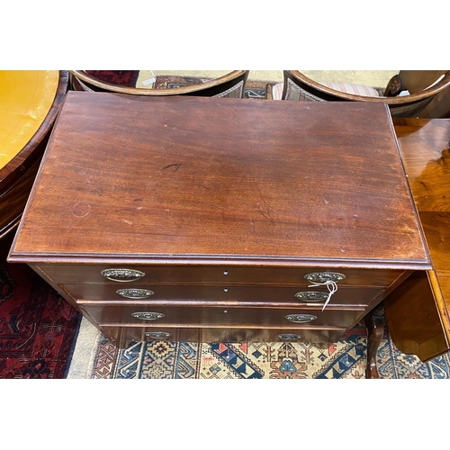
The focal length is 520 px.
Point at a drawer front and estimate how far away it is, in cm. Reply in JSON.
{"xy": [211, 275], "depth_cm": 121.1}
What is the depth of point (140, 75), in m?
2.547
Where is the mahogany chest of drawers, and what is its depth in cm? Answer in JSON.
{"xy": [221, 218], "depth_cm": 117.9}
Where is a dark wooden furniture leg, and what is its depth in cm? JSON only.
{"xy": [373, 342], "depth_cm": 174.8}
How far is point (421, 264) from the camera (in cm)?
113.6
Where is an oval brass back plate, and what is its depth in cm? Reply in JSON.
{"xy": [324, 276], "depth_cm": 119.6}
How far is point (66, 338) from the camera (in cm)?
182.0
